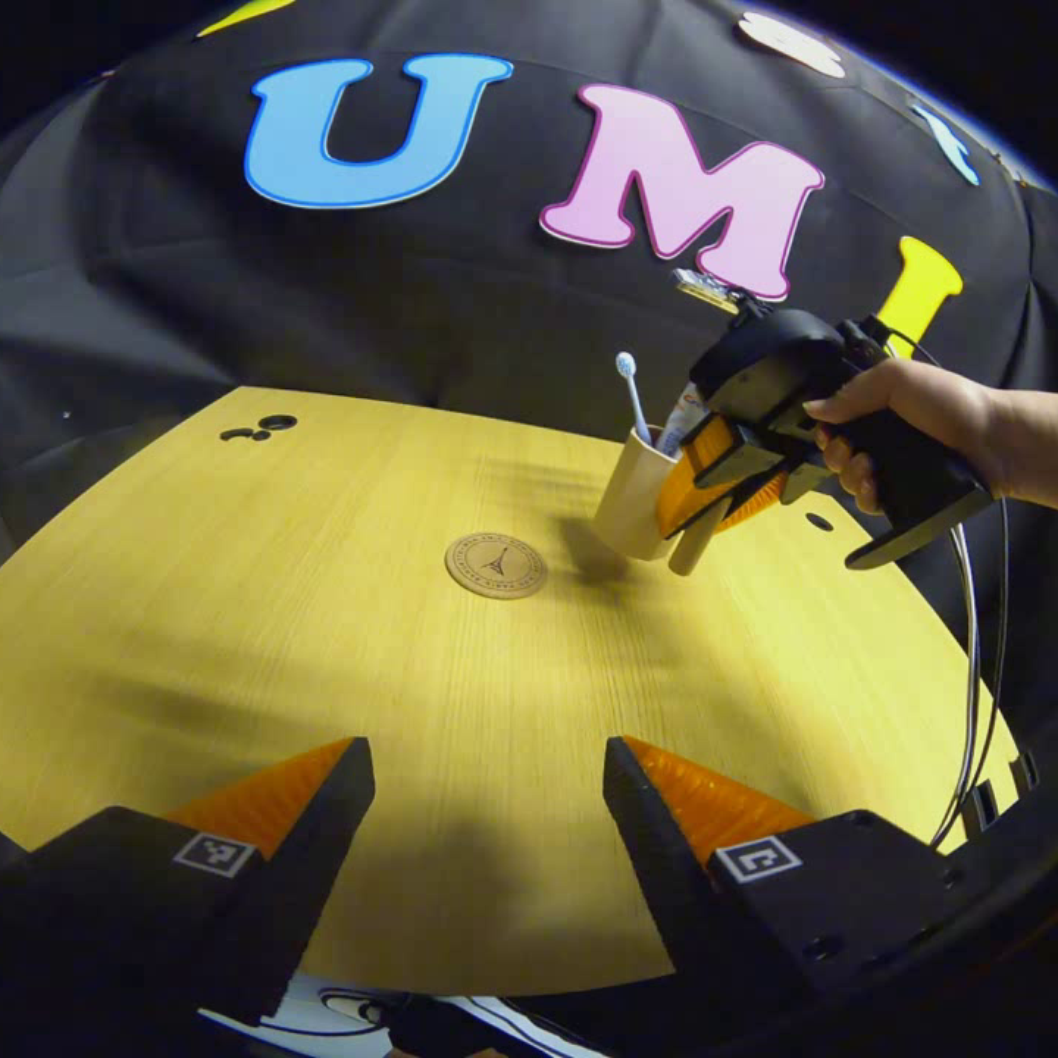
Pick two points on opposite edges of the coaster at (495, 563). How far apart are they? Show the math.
Real size ≈ 9.0 cm
Edges: (445, 565), (545, 565)
Apparent size = 545 − 445 = 100 px
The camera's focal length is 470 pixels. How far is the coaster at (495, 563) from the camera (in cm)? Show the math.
Depth = focal length × real size / apparent size = 470 × 9.0 / 100 = 42.3 cm
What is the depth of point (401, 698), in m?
0.279
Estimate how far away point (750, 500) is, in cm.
28.4
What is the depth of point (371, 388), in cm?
63.4
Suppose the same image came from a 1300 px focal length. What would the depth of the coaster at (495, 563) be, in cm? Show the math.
Depth = focal length × real size / apparent size = 1300 × 9.0 / 100 = 117.0 cm
